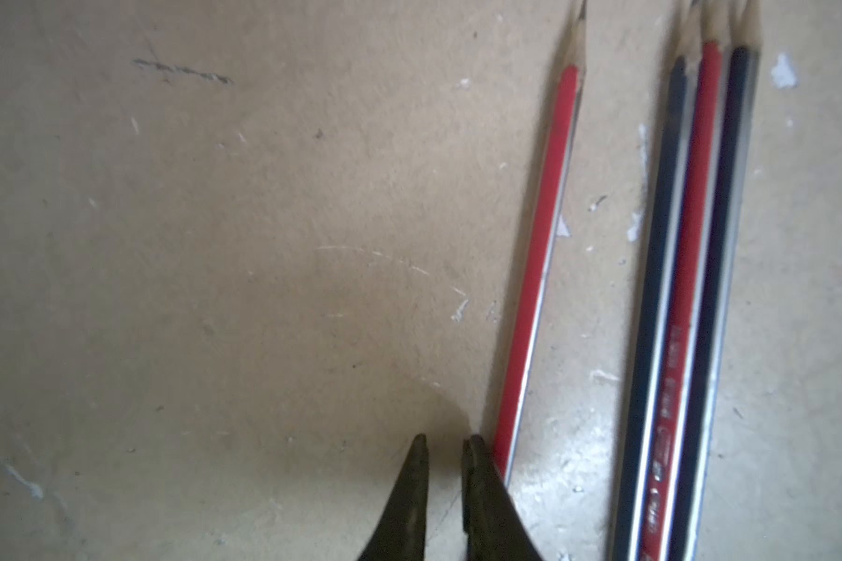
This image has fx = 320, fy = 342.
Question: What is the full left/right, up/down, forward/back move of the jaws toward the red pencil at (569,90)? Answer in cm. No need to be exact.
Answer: 3 cm right / 9 cm up / 4 cm forward

